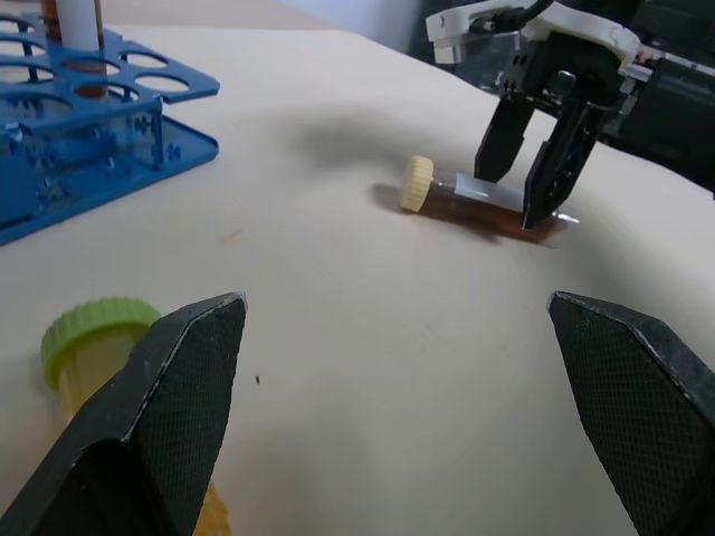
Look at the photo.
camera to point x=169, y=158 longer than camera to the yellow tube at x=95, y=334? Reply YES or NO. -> YES.
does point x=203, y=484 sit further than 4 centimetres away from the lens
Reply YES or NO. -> YES.
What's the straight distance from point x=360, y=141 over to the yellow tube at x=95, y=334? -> 26.7 centimetres.
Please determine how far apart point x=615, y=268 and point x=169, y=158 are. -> 28.1 centimetres.
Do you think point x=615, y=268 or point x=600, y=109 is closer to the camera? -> Point x=600, y=109.
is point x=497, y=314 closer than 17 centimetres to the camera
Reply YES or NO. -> NO.
